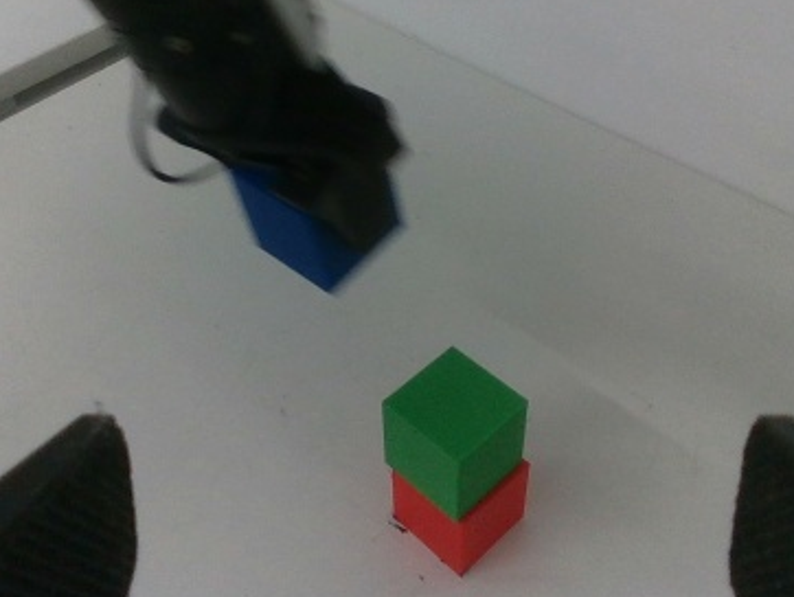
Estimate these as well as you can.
From the wrist camera's point of view, how high or low is the red cube at pixel 461,538 relative to the gripper's aim (cm)?
From the hand camera's perspective, the red cube at pixel 461,538 is offset from the gripper centerline by 23.5 centimeters down.
Give me the depth of the red cube at pixel 461,538. I need it in cm.
The distance from the camera to the red cube at pixel 461,538 comes out to 48.4 centimeters.
How far the fingers are from the green cube at pixel 457,413 (cm)?
The green cube at pixel 457,413 is located 34.4 centimeters from the end effector's fingertips.
